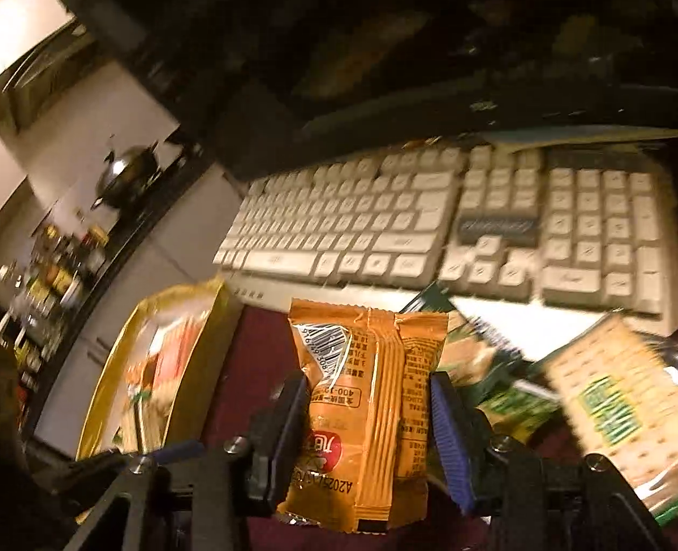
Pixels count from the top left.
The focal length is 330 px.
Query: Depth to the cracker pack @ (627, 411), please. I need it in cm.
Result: 7.9 centimetres
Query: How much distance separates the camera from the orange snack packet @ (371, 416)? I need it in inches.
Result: 3.9 inches
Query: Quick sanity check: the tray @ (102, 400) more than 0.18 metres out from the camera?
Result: yes
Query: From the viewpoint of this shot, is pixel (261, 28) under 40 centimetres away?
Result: yes
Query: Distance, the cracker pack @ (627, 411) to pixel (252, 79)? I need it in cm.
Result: 37.6 centimetres
